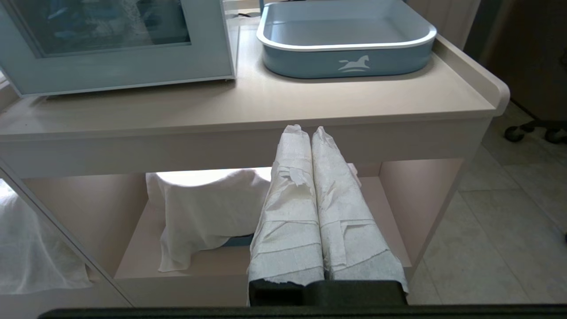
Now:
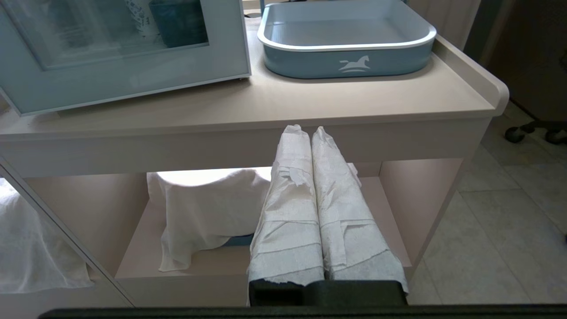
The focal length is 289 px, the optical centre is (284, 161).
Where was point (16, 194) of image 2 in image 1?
[14, 194]
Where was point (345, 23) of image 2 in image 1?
[345, 23]
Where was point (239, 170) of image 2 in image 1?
[238, 170]
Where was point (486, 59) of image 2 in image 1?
[485, 59]
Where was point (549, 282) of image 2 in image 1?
[549, 282]
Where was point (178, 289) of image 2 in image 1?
[177, 290]
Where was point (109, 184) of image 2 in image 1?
[108, 184]
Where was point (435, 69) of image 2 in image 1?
[435, 68]
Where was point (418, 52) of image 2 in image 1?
[418, 52]
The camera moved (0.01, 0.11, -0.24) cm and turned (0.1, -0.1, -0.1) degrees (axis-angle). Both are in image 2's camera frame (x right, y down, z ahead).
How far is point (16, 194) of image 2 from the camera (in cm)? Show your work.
Match in image 1: (14, 194)
Lens distortion: small
Without the rotation = (14, 194) rotated by (-0.1, 0.1, 0.1) degrees = (15, 194)
Parallax in x = 15 − 16 = -1 px, too small to triangulate
Depth ≈ 73.7 cm
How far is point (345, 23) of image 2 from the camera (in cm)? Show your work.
Match in image 1: (345, 23)
Lens distortion: small
Without the rotation = (345, 23) rotated by (-0.1, 0.1, 0.1) degrees = (346, 24)
Parallax in x = 346 − 345 = 1 px, too small to triangulate
Depth ≈ 75.2 cm
